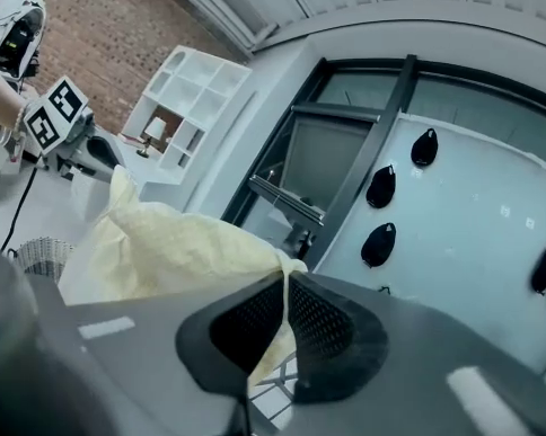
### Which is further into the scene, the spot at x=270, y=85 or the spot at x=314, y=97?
It's the spot at x=314, y=97.

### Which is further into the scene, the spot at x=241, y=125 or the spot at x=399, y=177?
It's the spot at x=241, y=125.

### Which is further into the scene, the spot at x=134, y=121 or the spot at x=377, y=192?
It's the spot at x=134, y=121.

